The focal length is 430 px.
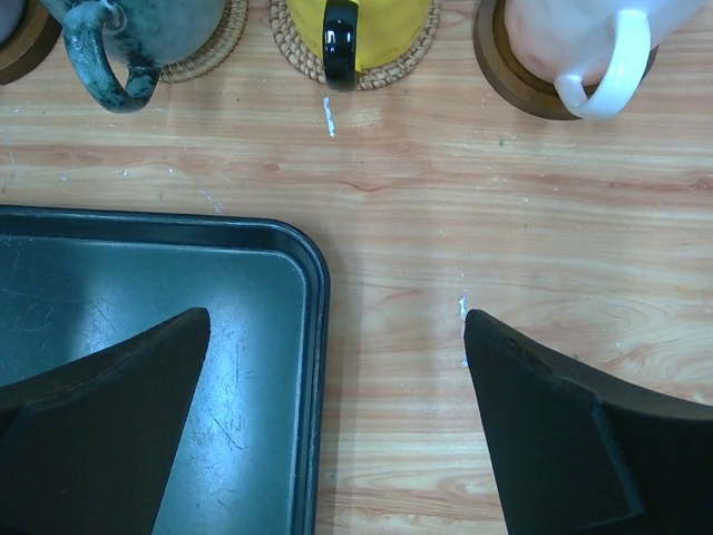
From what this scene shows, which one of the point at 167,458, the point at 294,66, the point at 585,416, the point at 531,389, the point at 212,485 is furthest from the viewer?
the point at 294,66

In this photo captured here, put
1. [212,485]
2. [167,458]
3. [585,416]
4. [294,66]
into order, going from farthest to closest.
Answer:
[294,66], [212,485], [167,458], [585,416]

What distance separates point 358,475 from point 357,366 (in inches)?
2.45

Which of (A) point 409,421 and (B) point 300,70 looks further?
(B) point 300,70

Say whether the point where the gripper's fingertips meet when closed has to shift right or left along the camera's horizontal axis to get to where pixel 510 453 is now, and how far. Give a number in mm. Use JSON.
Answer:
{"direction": "right", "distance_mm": 46}

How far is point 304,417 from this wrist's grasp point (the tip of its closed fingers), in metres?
0.119

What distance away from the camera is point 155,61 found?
23.6 cm

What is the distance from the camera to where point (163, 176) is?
27.0 centimetres

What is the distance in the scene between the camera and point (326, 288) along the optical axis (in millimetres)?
238

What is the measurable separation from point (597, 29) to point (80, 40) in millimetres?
232

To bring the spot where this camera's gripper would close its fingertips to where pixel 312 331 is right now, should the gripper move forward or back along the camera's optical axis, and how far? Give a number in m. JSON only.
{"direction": "forward", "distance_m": 0.098}

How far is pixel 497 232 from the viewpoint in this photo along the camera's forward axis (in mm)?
260

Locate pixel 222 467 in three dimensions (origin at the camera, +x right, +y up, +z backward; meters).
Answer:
(-0.076, -0.118, -0.250)

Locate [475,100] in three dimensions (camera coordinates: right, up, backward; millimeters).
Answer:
(76, 102, -268)

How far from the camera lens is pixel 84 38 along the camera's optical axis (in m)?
0.188

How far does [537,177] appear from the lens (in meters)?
0.263

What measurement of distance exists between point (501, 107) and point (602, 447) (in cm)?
24.1

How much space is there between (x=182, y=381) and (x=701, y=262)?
0.949ft

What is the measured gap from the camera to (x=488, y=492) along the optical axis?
9.67 inches

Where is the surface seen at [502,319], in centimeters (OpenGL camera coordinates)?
(8.8, -3.2, -25.5)

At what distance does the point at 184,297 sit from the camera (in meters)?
0.261

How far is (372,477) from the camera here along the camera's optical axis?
0.248 meters

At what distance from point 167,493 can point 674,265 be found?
1.073ft

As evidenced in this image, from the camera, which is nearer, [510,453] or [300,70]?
[510,453]

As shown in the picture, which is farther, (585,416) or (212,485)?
(212,485)

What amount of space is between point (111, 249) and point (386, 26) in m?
0.204

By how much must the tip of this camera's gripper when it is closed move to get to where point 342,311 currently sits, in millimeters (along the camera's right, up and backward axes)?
(0, -8, -109)
